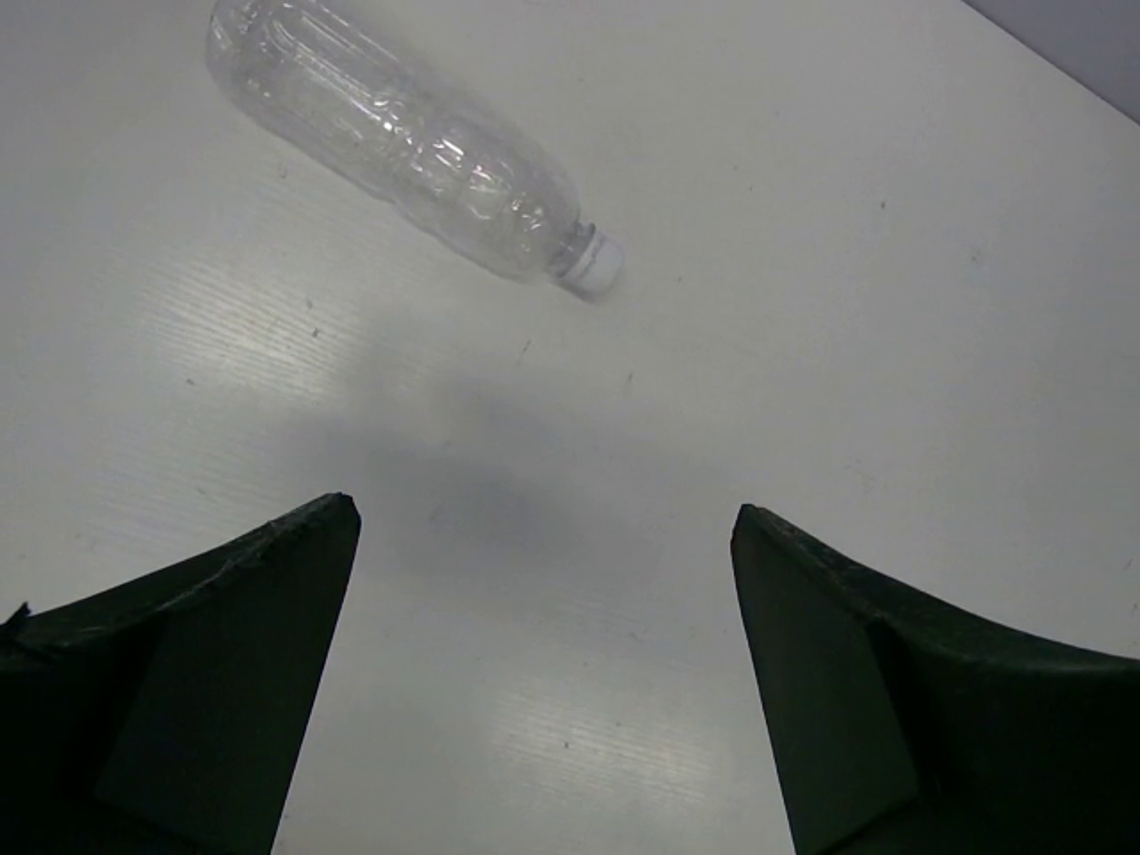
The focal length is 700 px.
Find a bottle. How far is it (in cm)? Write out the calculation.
Position in the image: (346, 93)
Endpoints: (379, 197), (451, 86)
Size in the image = sqrt((451 - 379)**2 + (197 - 86)**2) = 132 px
True size ~ 6.6 cm
Distance from the camera = focal length * true size / size in the image = 700 * 6.6 / 132 = 35.0 cm
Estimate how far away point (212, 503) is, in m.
0.351
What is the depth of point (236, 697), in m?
0.097
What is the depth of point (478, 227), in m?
0.350
